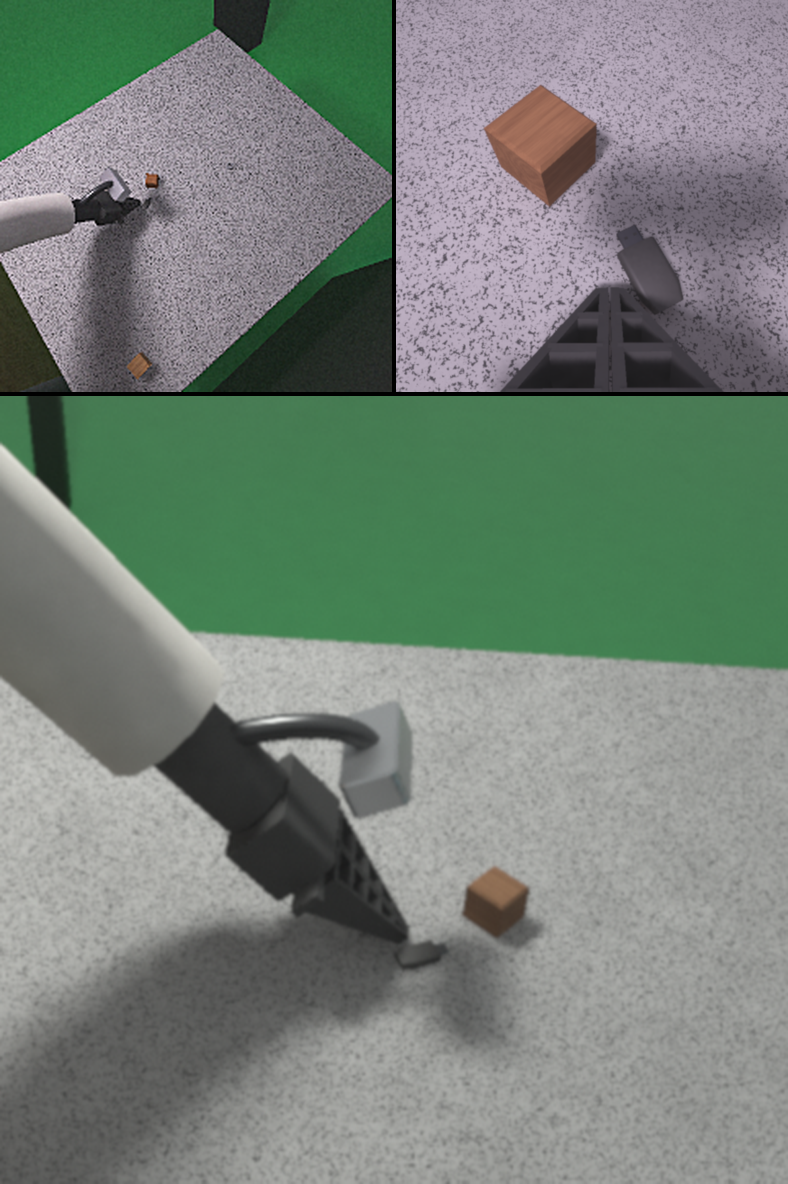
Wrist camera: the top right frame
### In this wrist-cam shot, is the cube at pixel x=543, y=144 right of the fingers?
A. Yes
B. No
B. No

